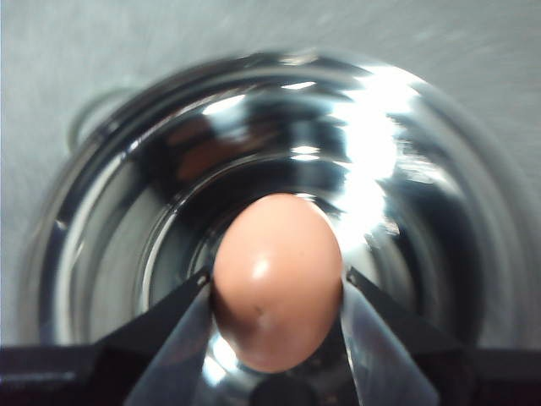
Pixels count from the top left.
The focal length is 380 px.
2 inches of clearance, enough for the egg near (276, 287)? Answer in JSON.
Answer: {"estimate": true}
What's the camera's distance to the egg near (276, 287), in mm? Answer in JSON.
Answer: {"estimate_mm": 104}
